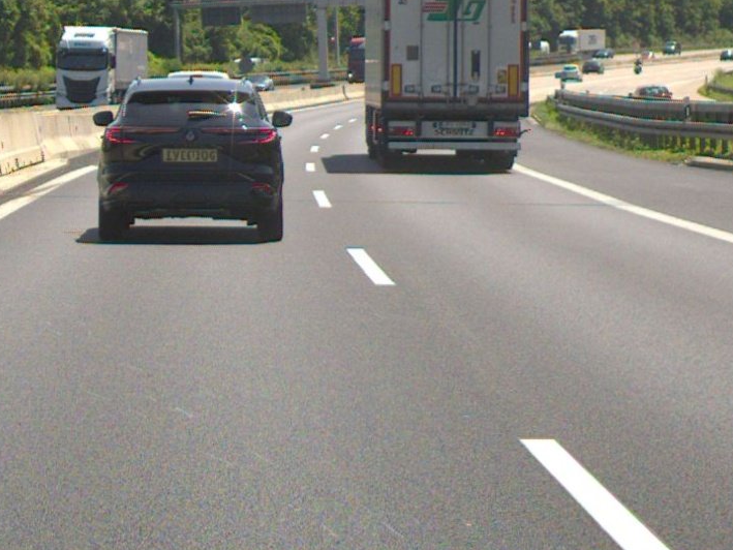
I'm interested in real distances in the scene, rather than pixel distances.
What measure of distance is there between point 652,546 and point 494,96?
4950 cm

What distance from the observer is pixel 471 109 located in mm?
62269

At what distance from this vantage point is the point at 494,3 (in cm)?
6128

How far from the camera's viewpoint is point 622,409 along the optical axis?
17.0 metres

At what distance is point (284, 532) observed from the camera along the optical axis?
1218 centimetres

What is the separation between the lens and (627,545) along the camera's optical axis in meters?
12.1

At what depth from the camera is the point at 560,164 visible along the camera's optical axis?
64337mm

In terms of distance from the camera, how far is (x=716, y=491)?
13.6 metres

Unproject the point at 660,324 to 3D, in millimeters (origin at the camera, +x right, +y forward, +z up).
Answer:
(1883, 22918, -310)

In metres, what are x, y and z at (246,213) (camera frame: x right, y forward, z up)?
(-1.11, 32.81, 0.56)

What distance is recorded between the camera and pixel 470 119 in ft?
202

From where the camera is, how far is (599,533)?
12.3m

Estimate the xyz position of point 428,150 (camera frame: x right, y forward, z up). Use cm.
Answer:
(111, 6387, 222)
